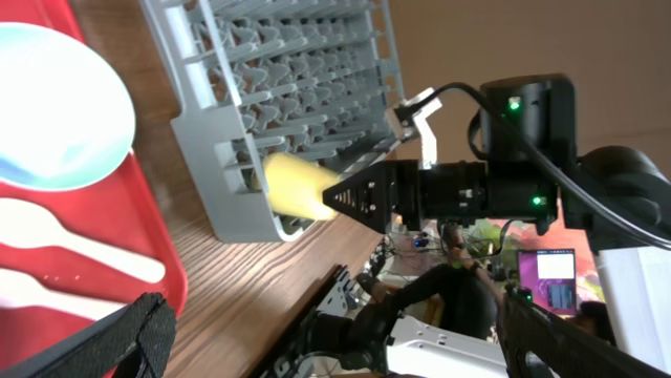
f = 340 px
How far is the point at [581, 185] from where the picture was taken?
About 25.5 cm.
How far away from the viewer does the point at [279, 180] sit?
The depth is 37.9 cm.
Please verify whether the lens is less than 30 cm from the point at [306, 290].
No
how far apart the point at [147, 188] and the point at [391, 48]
About 55.4 cm.
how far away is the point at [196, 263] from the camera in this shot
It's about 39.7 cm away.
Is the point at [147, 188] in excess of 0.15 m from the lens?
Yes
